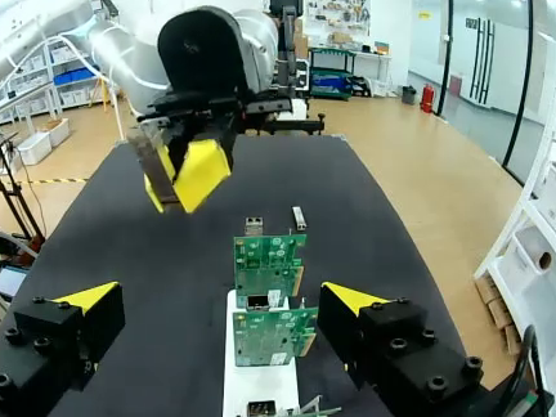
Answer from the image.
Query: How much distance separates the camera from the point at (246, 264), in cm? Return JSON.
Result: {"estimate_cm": 25.5}
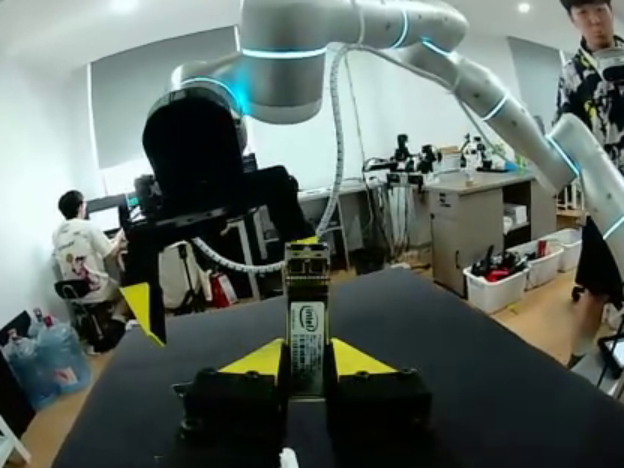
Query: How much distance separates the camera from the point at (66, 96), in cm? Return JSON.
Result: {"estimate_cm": 243.7}
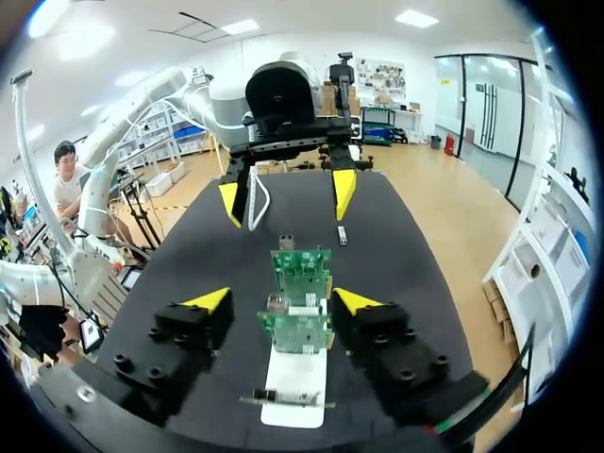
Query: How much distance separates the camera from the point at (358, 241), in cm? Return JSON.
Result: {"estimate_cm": 41.4}
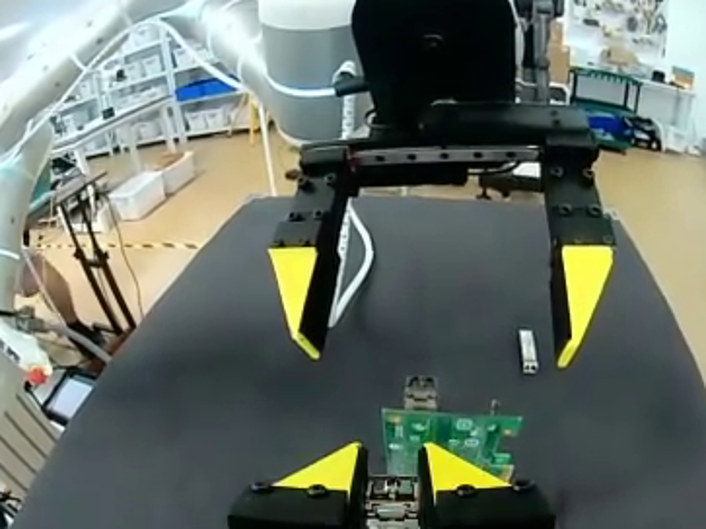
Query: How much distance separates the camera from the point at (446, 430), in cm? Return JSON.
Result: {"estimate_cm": 17.5}
